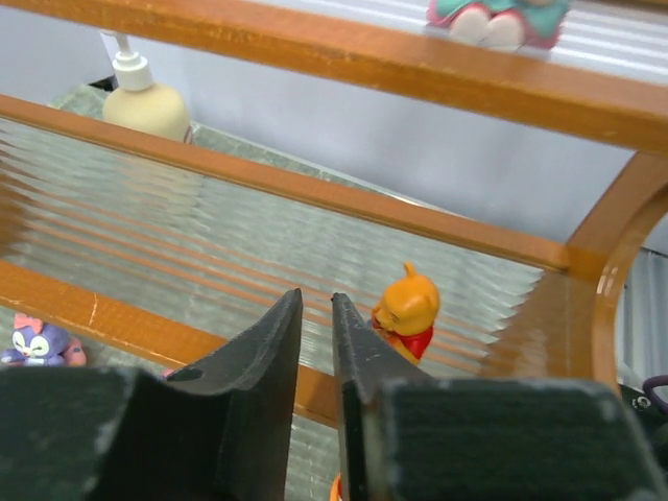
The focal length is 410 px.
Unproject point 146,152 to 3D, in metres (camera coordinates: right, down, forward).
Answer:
(-0.124, -0.067, 0.271)

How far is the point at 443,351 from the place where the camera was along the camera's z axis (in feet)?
1.20

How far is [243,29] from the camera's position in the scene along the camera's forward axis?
10.1cm

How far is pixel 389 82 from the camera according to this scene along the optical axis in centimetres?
9.9

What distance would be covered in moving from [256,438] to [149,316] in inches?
6.00

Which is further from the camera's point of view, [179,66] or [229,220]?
[179,66]

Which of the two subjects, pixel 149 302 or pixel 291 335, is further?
pixel 149 302

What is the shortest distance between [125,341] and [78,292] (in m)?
0.04

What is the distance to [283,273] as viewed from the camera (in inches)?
16.17

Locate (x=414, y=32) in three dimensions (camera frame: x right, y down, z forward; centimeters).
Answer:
(2.1, -5.7, 10.5)

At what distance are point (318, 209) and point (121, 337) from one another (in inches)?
5.17

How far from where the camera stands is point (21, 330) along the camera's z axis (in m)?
0.30

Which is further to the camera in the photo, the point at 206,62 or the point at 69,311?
the point at 206,62

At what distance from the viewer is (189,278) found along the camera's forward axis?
398mm

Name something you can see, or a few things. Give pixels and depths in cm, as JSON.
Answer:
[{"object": "purple figurine", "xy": [37, 342], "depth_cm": 29.7}, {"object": "orange bear figurine", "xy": [406, 311], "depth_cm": 16.1}]

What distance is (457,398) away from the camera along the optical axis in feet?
0.11

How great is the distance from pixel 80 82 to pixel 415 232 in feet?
2.01

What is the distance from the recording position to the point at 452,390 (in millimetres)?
33
